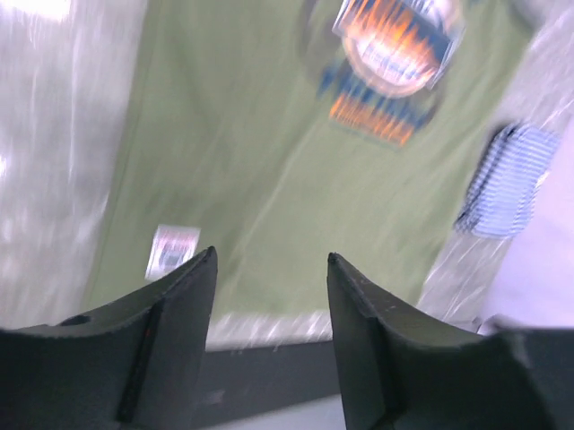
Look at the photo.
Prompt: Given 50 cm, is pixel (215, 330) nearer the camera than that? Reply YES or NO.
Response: YES

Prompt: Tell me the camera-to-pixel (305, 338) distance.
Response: ~48.2 cm

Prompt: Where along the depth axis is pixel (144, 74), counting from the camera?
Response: ~26.5 cm

